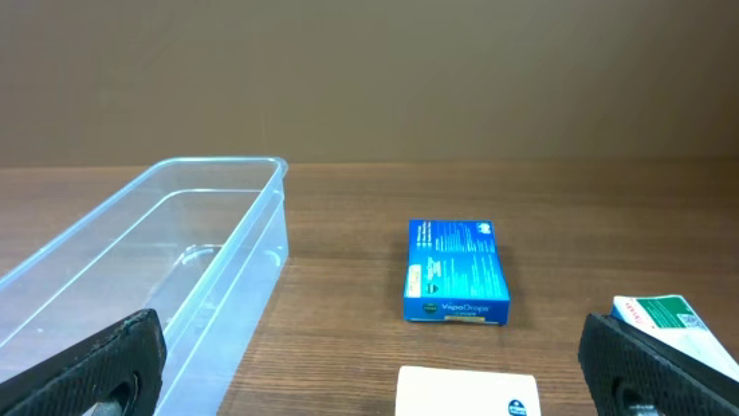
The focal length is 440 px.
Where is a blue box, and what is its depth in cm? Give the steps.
Position in the image: (458, 273)
Opposite edges: (407, 271), (503, 273)
Size in the image = sqrt((503 - 407)^2 + (273 - 271)^2) = 96 px
Real size: about 8.0 cm
Distance from the camera = focal length * real size / size in the image = 440 * 8.0 / 96 = 36.7 cm
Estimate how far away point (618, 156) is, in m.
0.618
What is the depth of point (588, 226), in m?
0.462
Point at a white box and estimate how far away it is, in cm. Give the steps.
Position in the image: (468, 393)
Opposite edges: (396, 390), (537, 390)
Size in the image = 537 - 396 = 141 px
Real size: about 7.9 cm
Distance from the camera = focal length * real size / size in the image = 440 * 7.9 / 141 = 24.7 cm
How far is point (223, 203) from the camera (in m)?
0.435
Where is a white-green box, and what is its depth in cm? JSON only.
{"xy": [677, 330], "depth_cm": 30.1}
